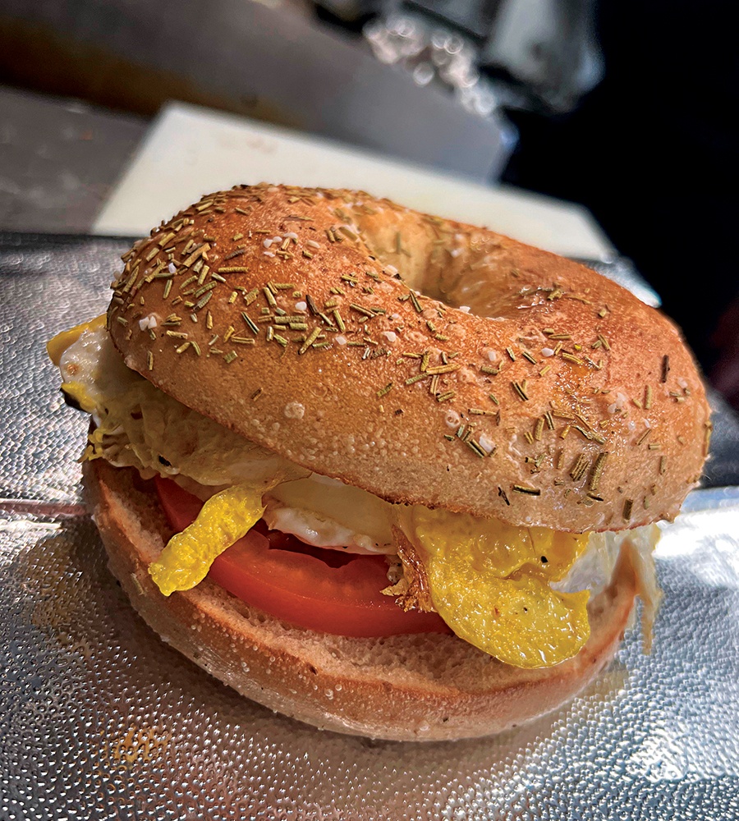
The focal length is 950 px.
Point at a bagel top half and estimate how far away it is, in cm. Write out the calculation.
Location: (415, 357)
Edge pixels: (124, 271), (707, 447)
Size in pixels = √((707 − 124)² + (447 − 271)²) = 609 px
Actual size ≈ 10.6 cm
Distance = focal length × actual size / size in pixels = 950 × 10.6 / 609 = 16.5 cm
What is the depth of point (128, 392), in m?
0.18
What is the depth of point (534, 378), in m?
0.16
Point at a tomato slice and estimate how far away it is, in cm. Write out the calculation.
Location: (304, 578)
Edge pixels: (161, 502), (449, 632)
Size in pixels = √((449 − 161)² + (632 − 502)²) = 316 px
Actual size ≈ 5.8 cm
Distance = focal length × actual size / size in pixels = 950 × 5.8 / 316 = 17.4 cm
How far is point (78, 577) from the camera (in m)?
0.20
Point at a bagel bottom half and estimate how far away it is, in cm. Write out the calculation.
Location: (330, 660)
Edge pixels: (112, 570), (564, 701)
Size in pixels = √((564 − 112)² + (701 − 570)²) = 471 px
Actual size ≈ 8.7 cm
Distance = focal length × actual size / size in pixels = 950 × 8.7 / 471 = 17.5 cm
